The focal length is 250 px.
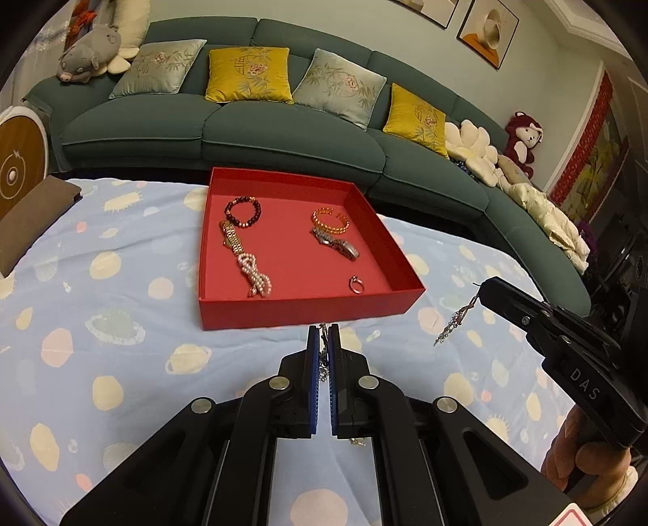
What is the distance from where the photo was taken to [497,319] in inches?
14.61

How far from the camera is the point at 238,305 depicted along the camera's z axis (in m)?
0.193

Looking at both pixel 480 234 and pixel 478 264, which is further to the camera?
pixel 480 234

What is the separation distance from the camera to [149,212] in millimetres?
280

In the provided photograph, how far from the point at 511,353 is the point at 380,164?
32.27 inches

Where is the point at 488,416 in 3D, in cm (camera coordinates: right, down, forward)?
(20.4, 18.2, 22.6)

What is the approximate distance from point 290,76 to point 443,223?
1165 mm

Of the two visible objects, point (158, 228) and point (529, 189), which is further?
point (529, 189)

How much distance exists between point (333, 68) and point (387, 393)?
4.524 feet

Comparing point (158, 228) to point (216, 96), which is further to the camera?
point (216, 96)

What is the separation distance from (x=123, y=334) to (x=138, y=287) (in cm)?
5.7

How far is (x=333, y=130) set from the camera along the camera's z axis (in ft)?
2.877

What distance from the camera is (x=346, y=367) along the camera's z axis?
0.313 ft

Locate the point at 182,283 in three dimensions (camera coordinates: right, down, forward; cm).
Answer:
(-15.0, 1.2, 23.4)

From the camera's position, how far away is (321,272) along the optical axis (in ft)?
1.024

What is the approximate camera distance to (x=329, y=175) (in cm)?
89.6

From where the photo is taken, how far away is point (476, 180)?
122.1cm
